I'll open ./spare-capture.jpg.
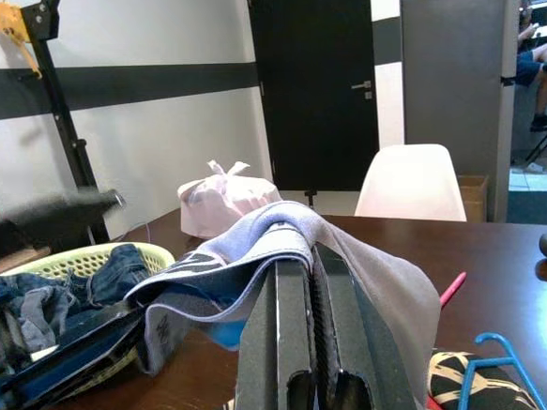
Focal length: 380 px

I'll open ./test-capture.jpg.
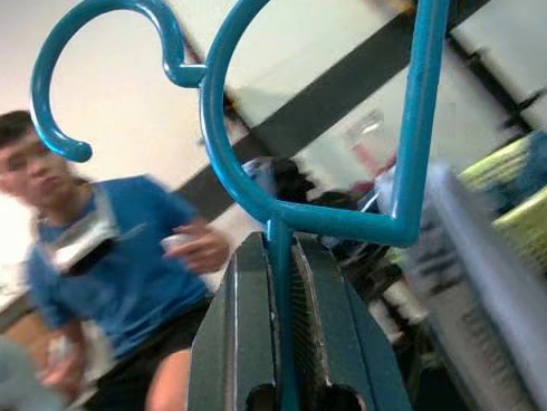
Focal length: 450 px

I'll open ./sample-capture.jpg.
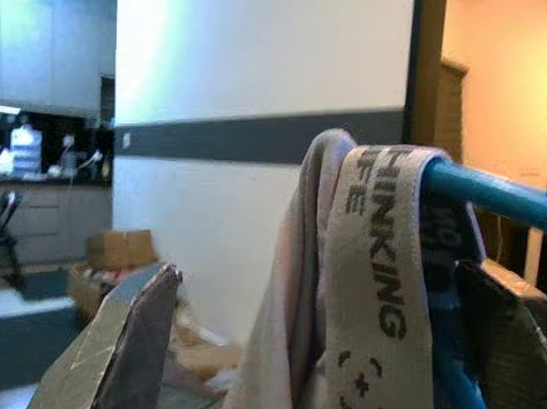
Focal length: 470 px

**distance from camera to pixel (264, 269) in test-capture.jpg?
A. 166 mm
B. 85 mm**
B

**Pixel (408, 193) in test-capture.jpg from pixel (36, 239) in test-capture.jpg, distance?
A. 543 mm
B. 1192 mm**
B

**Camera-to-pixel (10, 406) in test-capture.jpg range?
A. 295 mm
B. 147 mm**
A

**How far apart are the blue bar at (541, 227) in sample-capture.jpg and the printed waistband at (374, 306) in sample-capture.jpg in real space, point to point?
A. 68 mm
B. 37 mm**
B

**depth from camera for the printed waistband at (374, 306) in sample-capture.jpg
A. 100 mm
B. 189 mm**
A

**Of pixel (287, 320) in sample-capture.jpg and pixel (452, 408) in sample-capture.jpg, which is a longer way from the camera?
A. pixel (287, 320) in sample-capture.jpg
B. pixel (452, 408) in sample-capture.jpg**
A

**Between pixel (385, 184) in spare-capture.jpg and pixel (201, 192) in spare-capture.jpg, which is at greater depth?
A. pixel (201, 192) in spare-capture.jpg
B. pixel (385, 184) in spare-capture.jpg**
B

